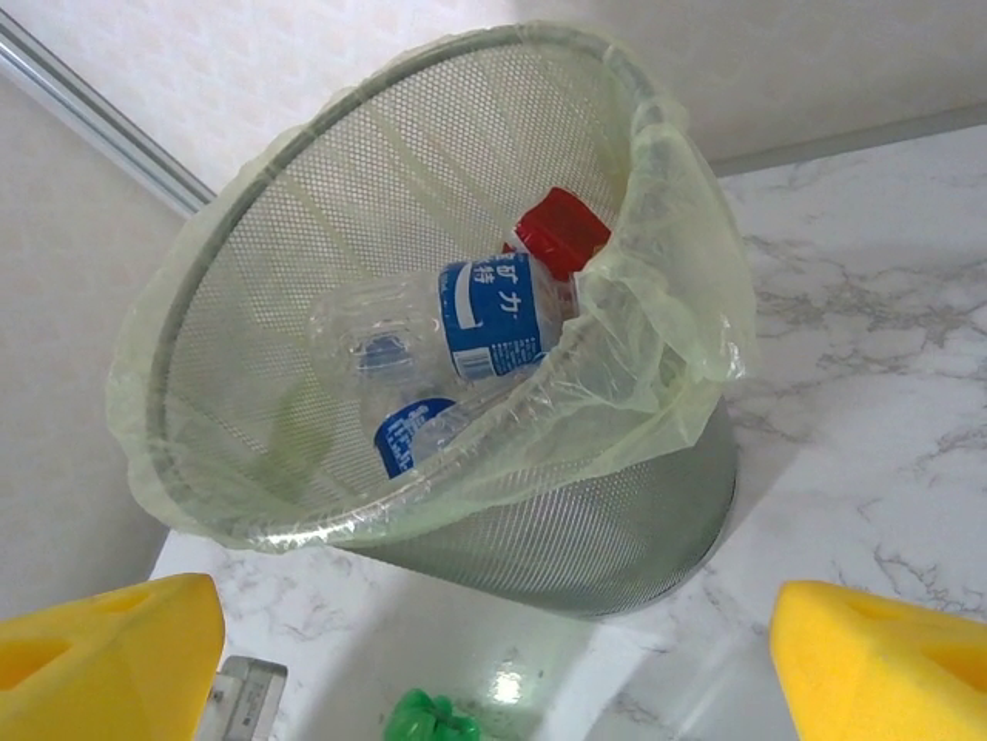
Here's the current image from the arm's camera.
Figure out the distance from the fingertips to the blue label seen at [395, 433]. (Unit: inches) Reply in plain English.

I'd put it at 9.8 inches.

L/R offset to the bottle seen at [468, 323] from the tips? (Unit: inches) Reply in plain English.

0.6 inches to the left, roughly.

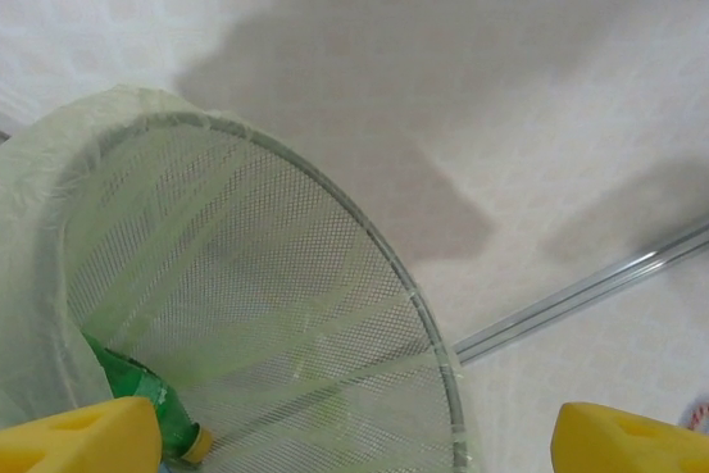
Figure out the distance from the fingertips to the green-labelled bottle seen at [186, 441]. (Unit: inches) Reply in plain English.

I'd put it at 15.8 inches.

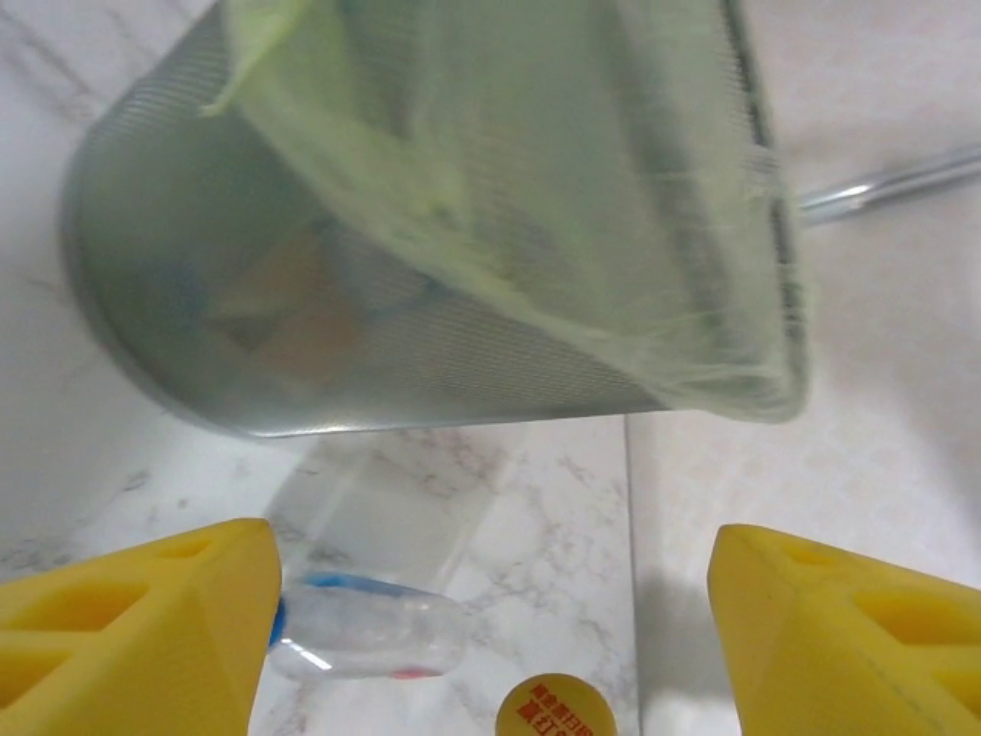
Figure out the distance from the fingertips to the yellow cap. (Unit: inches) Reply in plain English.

I'd put it at 3.0 inches.

